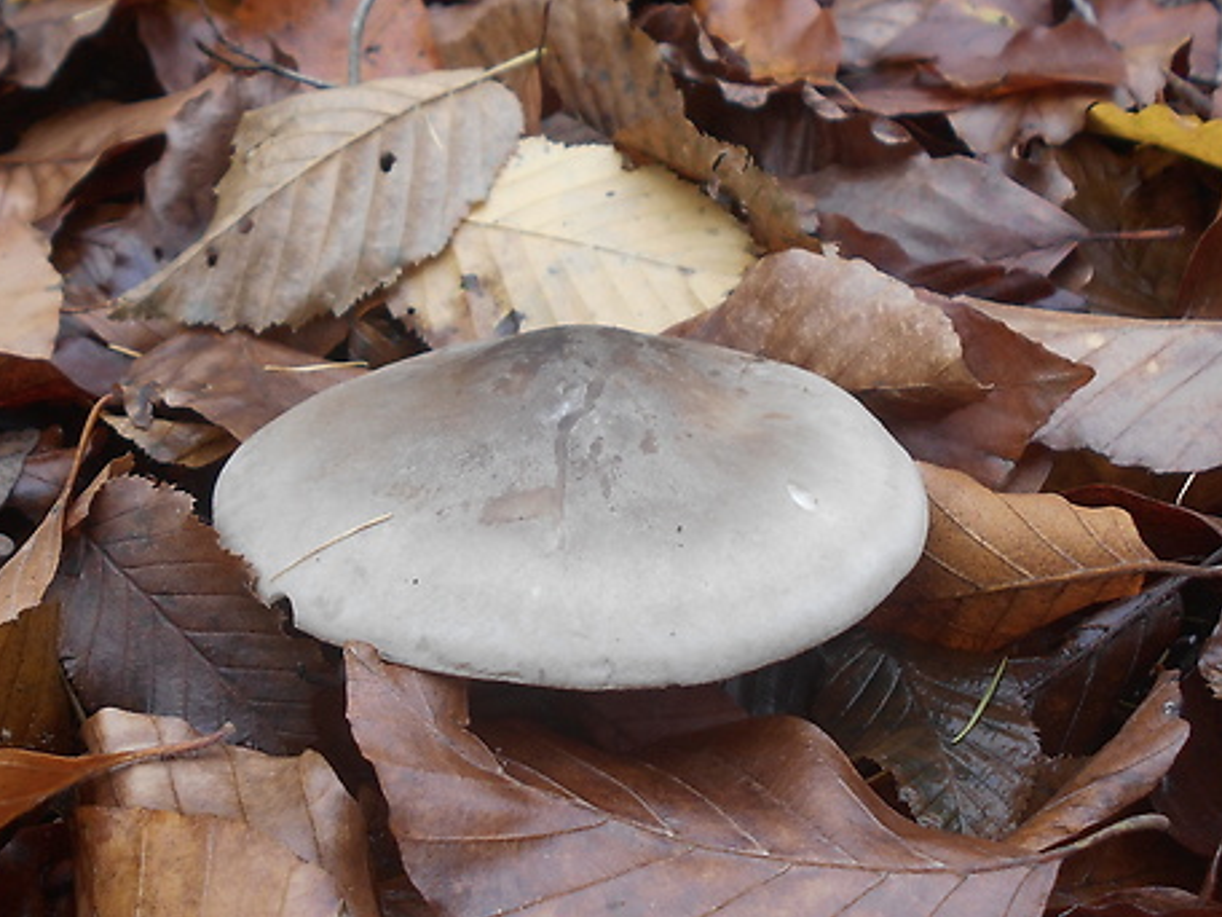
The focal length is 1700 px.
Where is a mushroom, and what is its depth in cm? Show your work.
Pixel: (574, 510)
Edge pixels: (215, 510), (923, 510)
Span in the image = 923 - 215 = 708 px
Physical span: about 9.0 cm
Depth = focal length * physical span / span in the image = 1700 * 9.0 / 708 = 21.6 cm
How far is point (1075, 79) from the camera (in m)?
0.328
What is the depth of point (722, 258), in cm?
29.2
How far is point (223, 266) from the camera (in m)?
0.287
